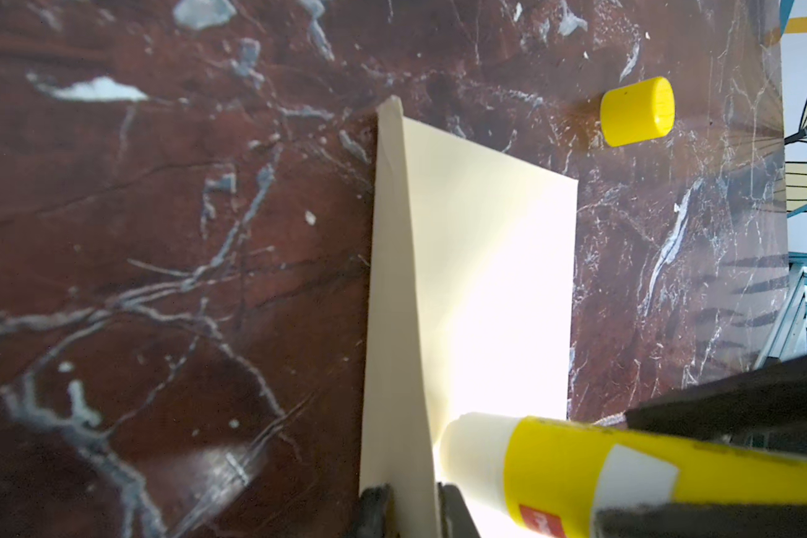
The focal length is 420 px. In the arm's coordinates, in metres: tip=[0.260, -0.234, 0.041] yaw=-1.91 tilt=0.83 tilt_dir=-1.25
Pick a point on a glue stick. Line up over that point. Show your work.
Glue stick: pixel (549, 471)
Where the gripper would land: (409, 503)
Offset right in the picture ≈ 0.021 m
Offset up in the picture ≈ 0.009 m
Picture right, in the arm's axes = (cos(yaw), sin(yaw)) = (cos(-1.91), sin(-1.91)) = (-0.333, -0.943)
Picture up, in the arm's axes = (-sin(yaw), cos(yaw)) = (0.943, -0.333)
Move = offset right × picture right + offset up × picture up = 0.021 × (-0.333, -0.943) + 0.009 × (0.943, -0.333) = (0.001, -0.023) m
Target = tip + move = (0.260, -0.234) + (0.001, -0.023) = (0.261, -0.257) m
Length of the move = √(0.001² + (-0.023)²) = 0.023 m
Lined up already (within 0.02 m)? 0.023 ≥ 0.02, so no
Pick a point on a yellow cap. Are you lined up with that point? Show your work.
Yellow cap: pixel (635, 107)
Where the gripper would land: (409, 503)
Offset right in the picture ≈ 0.142 m
Offset up in the picture ≈ 0.119 m
Picture right, in the arm's axes = (cos(yaw), sin(yaw)) = (cos(-1.91), sin(-1.91)) = (-0.333, -0.943)
Picture up, in the arm's axes = (-sin(yaw), cos(yaw)) = (0.943, -0.333)
Move = offset right × picture right + offset up × picture up = 0.142 × (-0.333, -0.943) + 0.119 × (0.943, -0.333) = (0.065, -0.174) m
Target = tip + move = (0.260, -0.234) + (0.065, -0.174) = (0.325, -0.408) m
Length of the move = √(0.065² + (-0.174)²) = 0.186 m
Lined up (within 0.02 m)? 0.186 ≥ 0.02, so no
